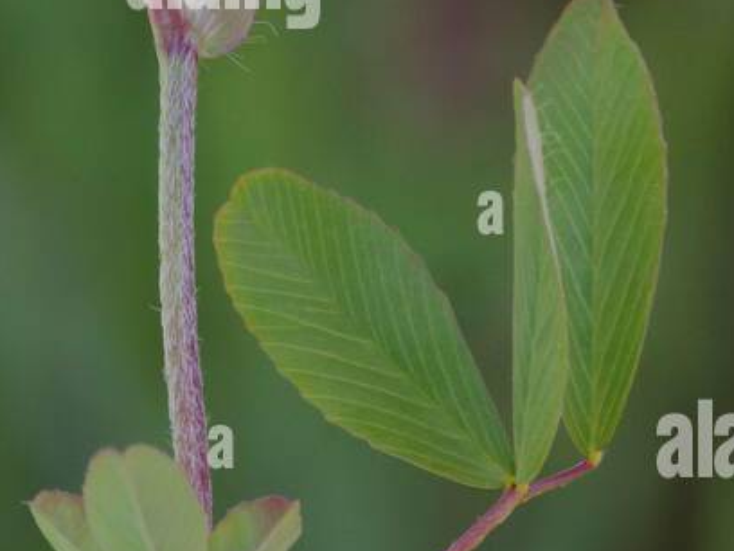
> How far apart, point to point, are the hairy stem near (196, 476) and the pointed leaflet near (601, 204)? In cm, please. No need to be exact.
2 cm
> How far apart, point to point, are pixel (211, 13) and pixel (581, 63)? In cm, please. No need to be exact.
2 cm
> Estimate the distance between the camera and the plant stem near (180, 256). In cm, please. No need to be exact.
13 cm
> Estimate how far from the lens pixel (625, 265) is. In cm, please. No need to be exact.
15 cm
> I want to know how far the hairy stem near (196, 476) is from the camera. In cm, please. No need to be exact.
13 cm
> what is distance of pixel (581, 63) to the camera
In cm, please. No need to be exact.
15 cm
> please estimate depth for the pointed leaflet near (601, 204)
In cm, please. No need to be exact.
15 cm
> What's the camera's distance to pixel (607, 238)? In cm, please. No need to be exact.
15 cm
